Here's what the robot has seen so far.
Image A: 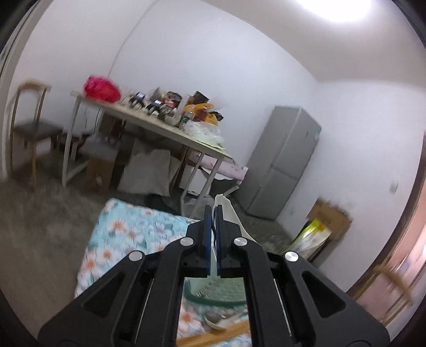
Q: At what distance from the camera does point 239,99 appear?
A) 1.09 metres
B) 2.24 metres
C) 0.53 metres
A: B)
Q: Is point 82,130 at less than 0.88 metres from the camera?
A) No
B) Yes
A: A)
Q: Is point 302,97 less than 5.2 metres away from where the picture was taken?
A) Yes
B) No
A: A)
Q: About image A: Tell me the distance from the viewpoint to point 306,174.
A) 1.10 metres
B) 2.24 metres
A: B)
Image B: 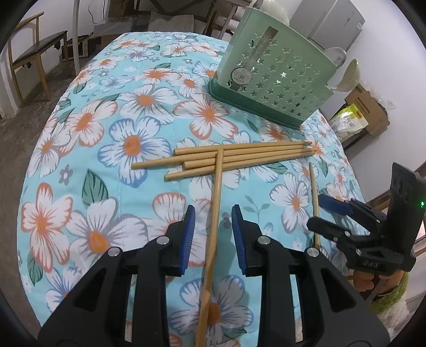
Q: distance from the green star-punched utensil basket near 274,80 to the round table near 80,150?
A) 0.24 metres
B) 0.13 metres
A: A)
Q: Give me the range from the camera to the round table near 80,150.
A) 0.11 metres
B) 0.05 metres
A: A)
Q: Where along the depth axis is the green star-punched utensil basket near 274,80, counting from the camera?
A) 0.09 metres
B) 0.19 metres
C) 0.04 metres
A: B)
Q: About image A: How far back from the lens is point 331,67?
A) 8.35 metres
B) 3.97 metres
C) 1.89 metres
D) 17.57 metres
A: C)
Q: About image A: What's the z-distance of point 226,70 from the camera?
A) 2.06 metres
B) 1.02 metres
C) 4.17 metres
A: A)
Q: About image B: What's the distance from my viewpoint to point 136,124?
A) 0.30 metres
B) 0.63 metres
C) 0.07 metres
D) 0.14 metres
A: D)
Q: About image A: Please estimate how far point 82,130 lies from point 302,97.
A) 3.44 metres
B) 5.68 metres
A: A)
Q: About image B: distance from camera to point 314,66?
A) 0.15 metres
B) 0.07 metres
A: A)
